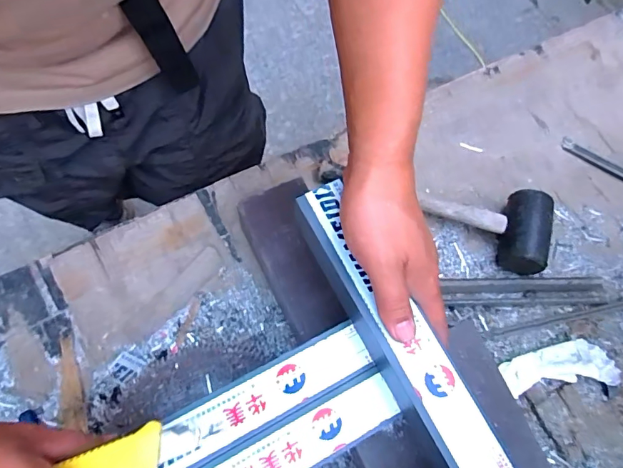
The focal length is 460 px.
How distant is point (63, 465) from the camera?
305 millimetres

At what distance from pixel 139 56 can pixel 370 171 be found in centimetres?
27.7

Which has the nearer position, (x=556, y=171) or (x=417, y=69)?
(x=417, y=69)

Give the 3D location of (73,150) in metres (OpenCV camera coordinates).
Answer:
(-0.312, -0.110, 0.623)

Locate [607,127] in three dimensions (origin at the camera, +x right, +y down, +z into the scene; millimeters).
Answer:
(442, -158, 662)

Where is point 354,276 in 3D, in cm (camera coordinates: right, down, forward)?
(3.5, 3.4, 36.2)

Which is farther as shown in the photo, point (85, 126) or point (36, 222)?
point (36, 222)

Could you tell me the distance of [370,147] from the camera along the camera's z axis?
330 mm

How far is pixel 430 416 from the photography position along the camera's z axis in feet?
1.079

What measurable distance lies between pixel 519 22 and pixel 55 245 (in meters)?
1.733

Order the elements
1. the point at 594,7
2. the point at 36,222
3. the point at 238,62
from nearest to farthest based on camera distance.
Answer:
the point at 238,62
the point at 36,222
the point at 594,7

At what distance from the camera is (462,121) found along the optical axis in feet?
2.170

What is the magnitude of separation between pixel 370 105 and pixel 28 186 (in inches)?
23.16

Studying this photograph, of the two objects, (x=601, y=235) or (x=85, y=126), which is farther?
(x=601, y=235)

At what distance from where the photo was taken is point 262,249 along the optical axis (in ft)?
1.614

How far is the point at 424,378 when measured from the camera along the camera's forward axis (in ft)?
1.109

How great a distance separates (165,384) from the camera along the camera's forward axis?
0.516 metres

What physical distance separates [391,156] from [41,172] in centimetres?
55.0

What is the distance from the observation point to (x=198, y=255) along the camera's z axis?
1.837 ft

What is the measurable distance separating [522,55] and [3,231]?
1322 millimetres

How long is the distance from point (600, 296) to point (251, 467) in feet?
1.610

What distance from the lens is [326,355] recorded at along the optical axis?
1.252 feet

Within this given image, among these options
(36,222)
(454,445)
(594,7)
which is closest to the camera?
(454,445)
